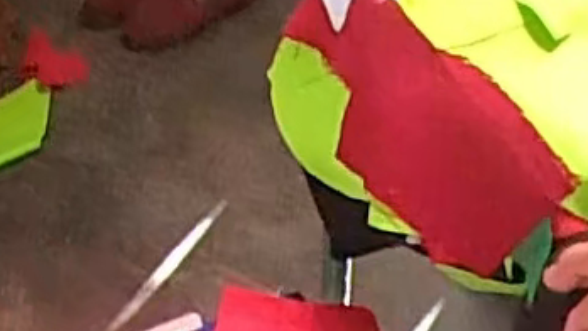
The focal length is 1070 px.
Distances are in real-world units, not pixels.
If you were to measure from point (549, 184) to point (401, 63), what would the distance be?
0.487 feet

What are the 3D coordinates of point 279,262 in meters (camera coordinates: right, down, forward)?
(-0.018, 0.122, 1.345)

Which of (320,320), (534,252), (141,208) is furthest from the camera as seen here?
(141,208)

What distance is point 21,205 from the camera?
137.4 cm

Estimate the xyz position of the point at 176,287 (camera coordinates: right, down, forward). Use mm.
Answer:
(-137, 143, 1245)

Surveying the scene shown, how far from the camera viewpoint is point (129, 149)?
4.496ft

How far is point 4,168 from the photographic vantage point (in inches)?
55.23

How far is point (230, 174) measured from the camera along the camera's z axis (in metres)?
1.364

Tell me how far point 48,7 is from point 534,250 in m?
1.159

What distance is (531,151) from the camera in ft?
2.078

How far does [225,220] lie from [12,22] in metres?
0.466

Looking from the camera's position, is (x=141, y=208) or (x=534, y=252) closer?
(x=534, y=252)

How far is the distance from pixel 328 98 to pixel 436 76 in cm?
8.5

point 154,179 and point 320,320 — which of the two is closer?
point 320,320

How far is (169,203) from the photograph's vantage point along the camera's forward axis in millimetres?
1360

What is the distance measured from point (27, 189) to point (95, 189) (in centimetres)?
9.1

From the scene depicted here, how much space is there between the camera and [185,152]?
1.364m

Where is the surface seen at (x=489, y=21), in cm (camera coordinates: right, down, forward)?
(13.2, -9.8, 72.8)

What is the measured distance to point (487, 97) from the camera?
2.187ft

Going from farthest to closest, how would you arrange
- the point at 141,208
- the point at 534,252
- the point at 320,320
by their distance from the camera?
1. the point at 141,208
2. the point at 320,320
3. the point at 534,252

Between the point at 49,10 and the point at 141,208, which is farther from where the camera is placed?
the point at 49,10

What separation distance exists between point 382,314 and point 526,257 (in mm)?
559

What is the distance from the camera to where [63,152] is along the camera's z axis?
1.411 m
